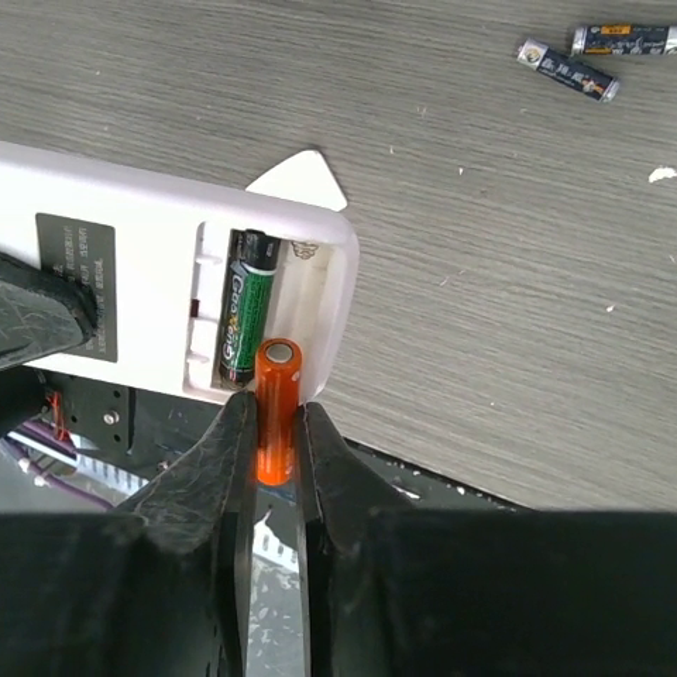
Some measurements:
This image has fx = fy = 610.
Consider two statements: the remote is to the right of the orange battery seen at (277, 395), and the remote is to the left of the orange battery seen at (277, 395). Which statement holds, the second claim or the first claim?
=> The second claim
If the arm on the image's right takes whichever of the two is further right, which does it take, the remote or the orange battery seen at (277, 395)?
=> The orange battery
